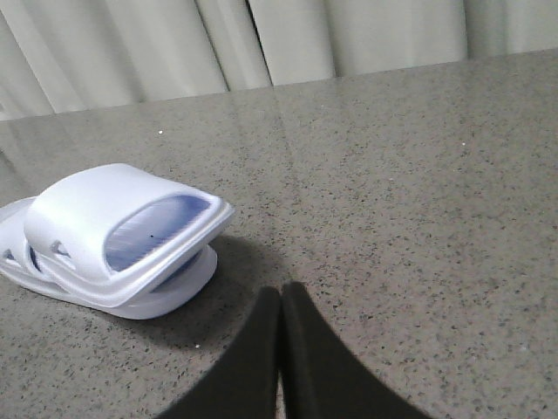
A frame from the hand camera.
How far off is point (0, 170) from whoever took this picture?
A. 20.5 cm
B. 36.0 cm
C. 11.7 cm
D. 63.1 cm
D

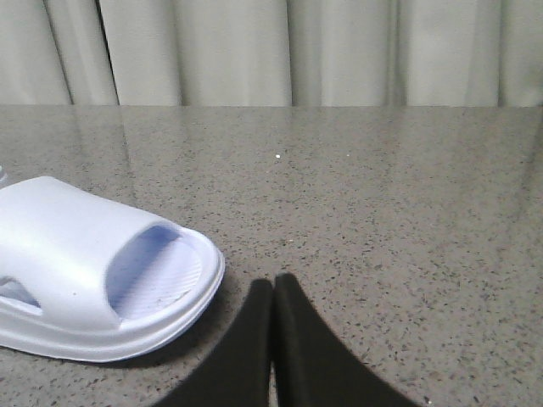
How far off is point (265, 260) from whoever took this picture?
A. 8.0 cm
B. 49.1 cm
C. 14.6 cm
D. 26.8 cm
D

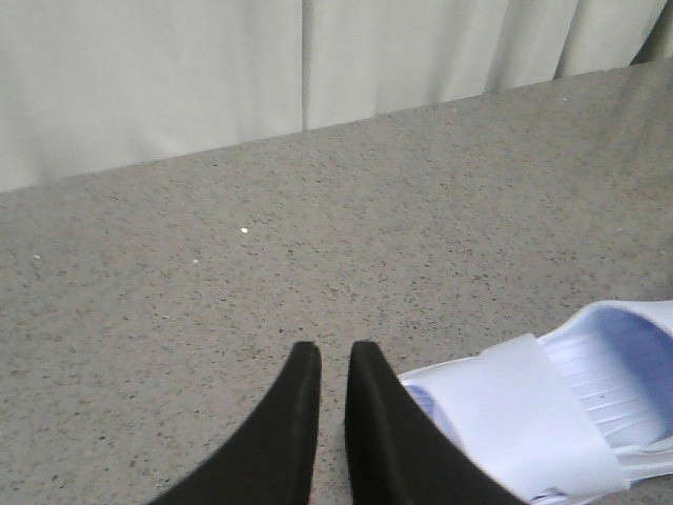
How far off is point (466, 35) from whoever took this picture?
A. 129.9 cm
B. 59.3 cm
B

